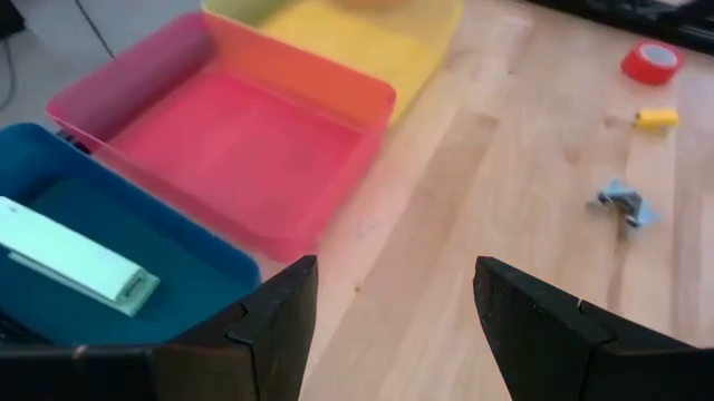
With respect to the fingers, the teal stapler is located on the left.
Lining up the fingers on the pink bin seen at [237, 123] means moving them 14 centimetres left and 1 centimetre up.
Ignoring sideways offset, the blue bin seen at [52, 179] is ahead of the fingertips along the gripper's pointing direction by 22 centimetres.
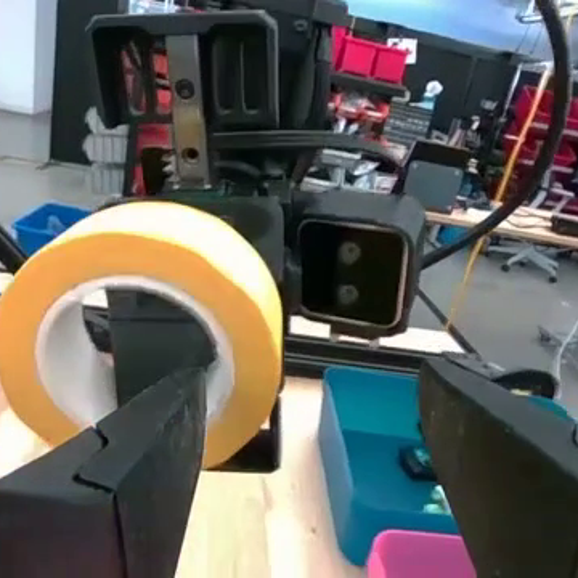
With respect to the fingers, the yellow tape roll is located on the left.
